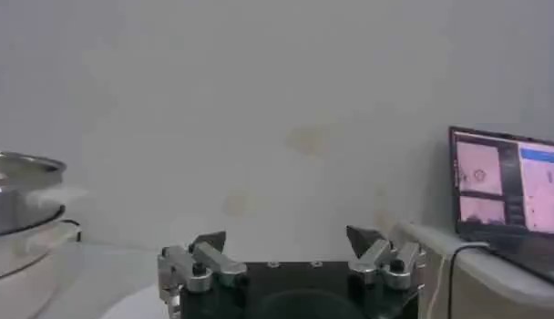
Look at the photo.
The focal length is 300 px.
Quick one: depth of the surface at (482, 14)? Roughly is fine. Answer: The depth is 0.71 meters.
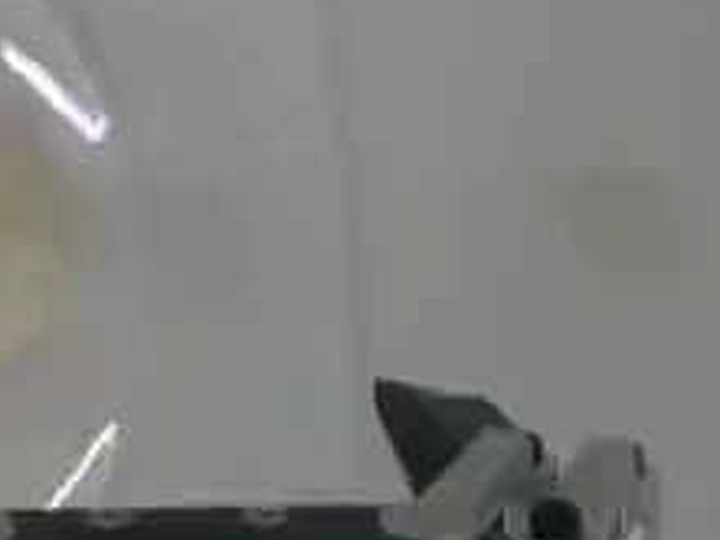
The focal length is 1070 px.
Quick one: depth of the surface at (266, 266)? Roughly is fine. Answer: The depth is 0.53 meters.
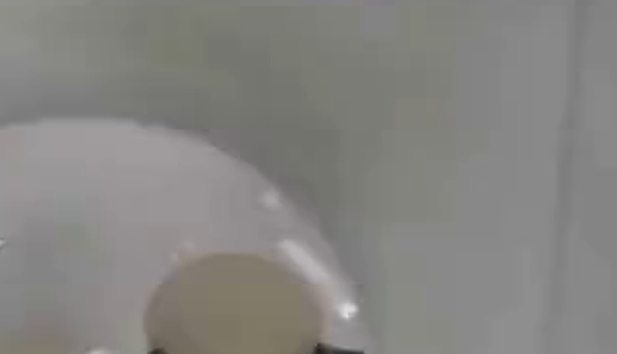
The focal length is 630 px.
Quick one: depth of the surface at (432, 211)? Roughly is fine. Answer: The depth is 0.39 meters.
